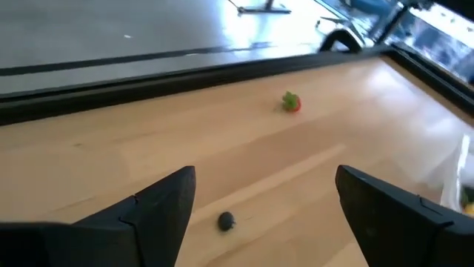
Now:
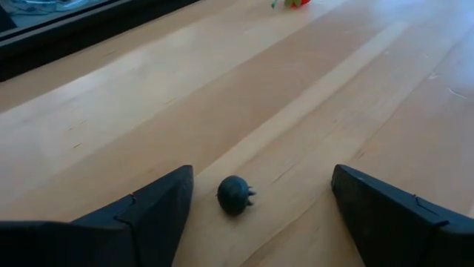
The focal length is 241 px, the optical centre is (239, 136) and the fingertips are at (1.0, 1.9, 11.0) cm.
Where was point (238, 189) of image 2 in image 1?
[229, 218]
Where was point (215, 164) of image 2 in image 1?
[217, 201]
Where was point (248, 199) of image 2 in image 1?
[232, 225]
